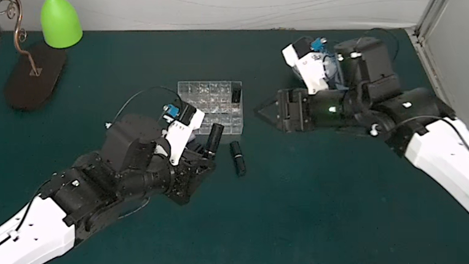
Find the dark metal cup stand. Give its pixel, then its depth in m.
(31, 85), 1.101 m
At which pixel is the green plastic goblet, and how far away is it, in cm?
(61, 28), 94.4 cm
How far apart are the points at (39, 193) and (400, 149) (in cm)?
44.8
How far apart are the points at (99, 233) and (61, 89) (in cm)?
62.9
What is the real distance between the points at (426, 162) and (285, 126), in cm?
21.0
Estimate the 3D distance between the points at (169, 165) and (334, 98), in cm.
26.4
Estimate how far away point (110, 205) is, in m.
0.558
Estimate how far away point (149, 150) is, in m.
0.594
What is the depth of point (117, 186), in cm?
57.3
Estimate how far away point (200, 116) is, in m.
0.687
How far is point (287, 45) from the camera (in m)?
0.729
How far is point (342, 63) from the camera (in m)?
0.625
